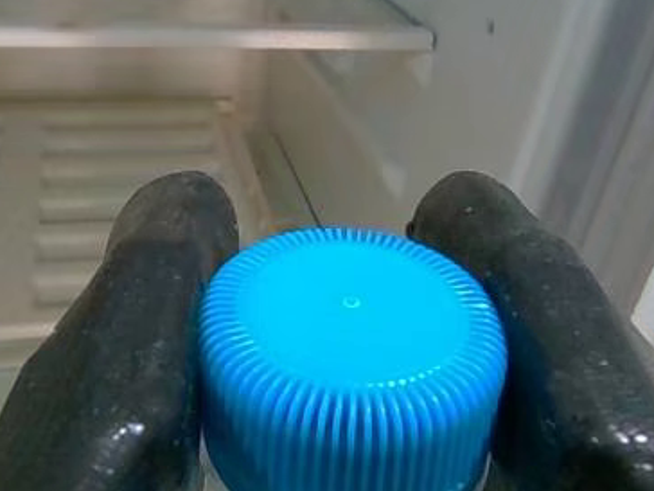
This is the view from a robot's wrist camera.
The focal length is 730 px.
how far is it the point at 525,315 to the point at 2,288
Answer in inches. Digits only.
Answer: 14.0
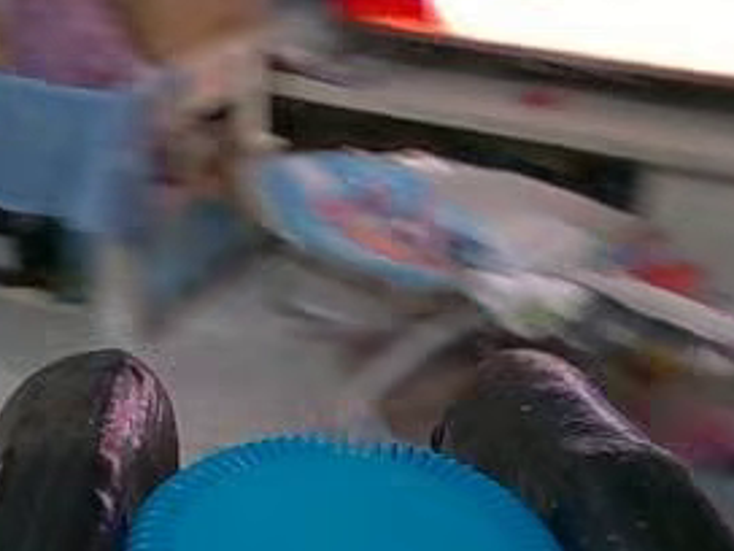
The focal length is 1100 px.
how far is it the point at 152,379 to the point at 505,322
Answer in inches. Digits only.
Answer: 46.8
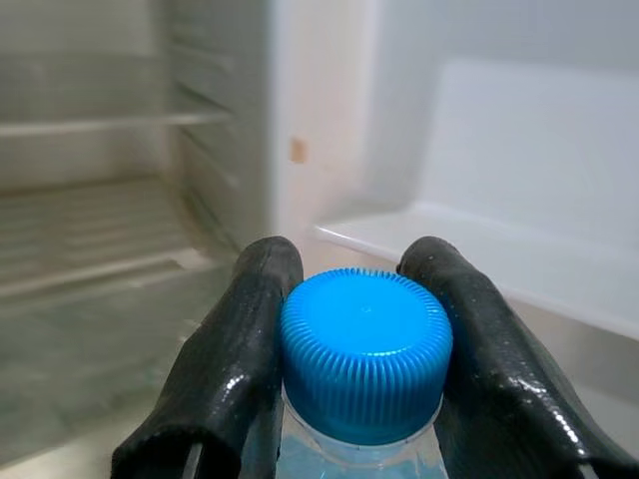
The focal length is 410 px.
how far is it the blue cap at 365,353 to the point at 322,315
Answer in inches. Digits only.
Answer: 0.4
